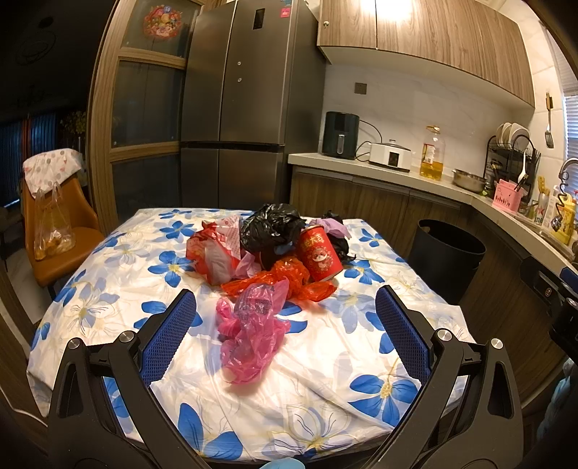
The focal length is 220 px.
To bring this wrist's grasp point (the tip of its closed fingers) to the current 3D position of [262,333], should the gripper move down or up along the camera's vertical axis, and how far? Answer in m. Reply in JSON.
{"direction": "down", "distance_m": 0.061}

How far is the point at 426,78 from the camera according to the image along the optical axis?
1048 mm

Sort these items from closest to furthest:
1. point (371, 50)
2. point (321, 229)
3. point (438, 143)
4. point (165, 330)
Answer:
point (165, 330), point (321, 229), point (371, 50), point (438, 143)

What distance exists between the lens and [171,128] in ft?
3.96

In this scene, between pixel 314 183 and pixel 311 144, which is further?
pixel 311 144

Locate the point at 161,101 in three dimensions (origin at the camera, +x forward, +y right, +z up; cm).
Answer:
(105.5, -78.9, 81.1)

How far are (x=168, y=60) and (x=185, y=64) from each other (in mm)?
141

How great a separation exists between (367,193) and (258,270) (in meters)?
0.84

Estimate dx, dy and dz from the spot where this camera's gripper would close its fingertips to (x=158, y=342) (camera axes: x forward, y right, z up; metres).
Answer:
(-0.063, -0.050, -0.009)

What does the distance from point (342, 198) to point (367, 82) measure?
0.97 metres

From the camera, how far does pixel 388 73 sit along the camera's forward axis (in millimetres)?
1154

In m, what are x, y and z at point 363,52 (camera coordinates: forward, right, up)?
(0.961, 0.473, 1.086)

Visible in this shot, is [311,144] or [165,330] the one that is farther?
[311,144]

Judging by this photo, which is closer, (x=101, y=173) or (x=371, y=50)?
(x=101, y=173)

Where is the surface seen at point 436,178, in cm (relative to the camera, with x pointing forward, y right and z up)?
(110.5, 93.0, 31.7)

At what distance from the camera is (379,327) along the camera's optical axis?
0.29m

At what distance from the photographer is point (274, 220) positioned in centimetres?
32.8

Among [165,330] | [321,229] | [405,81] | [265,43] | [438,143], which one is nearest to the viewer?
[165,330]

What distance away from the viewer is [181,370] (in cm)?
18.7

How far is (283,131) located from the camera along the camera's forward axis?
0.98 meters

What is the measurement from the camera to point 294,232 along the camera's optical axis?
32.6cm

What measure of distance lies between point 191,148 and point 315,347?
4.243 feet

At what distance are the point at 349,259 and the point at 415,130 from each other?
1.35 m

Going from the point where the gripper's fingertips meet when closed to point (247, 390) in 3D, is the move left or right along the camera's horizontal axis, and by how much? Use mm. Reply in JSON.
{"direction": "left", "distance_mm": 41}

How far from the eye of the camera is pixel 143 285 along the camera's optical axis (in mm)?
288

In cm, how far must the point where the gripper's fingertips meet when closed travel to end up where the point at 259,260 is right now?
22.1

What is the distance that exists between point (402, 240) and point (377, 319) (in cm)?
84.6
